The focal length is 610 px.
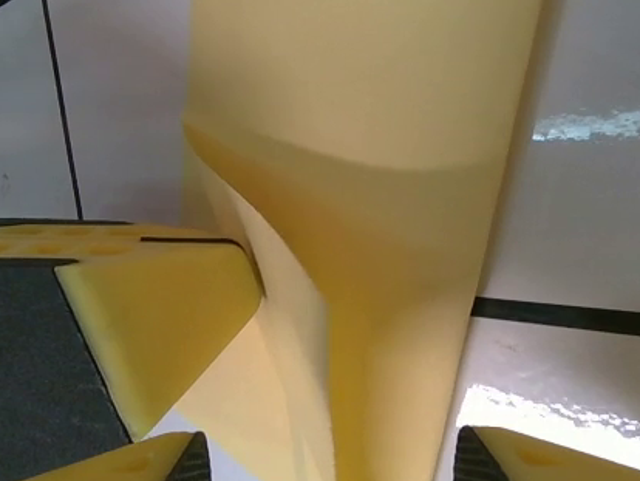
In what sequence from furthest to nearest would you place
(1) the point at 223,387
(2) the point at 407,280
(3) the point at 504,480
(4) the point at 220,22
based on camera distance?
(1) the point at 223,387
(4) the point at 220,22
(2) the point at 407,280
(3) the point at 504,480

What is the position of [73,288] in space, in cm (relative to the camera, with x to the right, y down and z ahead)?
(-4.1, 0.8, 10.2)

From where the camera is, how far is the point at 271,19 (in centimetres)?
13.6

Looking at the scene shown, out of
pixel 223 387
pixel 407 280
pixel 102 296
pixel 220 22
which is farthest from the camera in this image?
pixel 223 387

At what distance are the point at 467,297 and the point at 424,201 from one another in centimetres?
2.0

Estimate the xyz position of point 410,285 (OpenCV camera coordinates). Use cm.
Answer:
(1.8, 0.9, 12.5)

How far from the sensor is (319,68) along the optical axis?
5.11 inches

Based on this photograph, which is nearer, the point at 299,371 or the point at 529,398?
the point at 529,398

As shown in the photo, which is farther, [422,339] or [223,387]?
[223,387]

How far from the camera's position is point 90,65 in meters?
0.193

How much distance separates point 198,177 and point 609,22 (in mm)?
108

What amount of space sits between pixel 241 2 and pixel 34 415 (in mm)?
98

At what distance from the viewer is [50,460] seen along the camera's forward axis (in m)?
0.108

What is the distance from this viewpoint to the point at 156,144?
0.177 metres

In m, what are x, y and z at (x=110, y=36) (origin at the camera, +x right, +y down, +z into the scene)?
(-0.063, -0.061, 0.182)

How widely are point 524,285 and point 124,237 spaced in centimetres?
8.4

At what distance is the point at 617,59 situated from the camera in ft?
0.298

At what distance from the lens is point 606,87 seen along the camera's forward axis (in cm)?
9.3

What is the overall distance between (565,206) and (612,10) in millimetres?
31

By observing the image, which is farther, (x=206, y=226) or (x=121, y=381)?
(x=206, y=226)

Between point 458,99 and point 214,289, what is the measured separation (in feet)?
0.194

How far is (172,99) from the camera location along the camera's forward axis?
0.167 meters

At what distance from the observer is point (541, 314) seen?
107 millimetres
